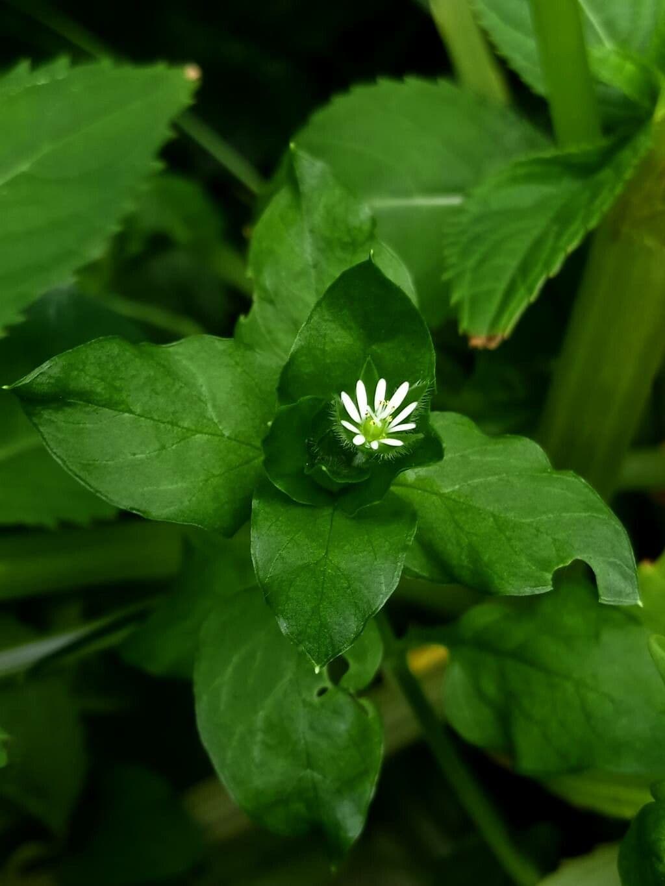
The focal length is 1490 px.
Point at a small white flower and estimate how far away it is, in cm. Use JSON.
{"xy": [378, 415], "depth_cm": 13.2}
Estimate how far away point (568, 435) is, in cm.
17.2
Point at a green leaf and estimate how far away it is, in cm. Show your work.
Location: (158, 424)
Edges: (12, 389), (259, 449)
Apparent size = √((259 - 12)² + (449 - 389)²) = 254 px
True size ≈ 2.2 cm
Distance from the camera = focal length × true size / apparent size = 1490 × 2.2 / 254 = 12.9 cm
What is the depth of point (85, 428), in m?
0.13
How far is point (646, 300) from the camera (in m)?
0.16
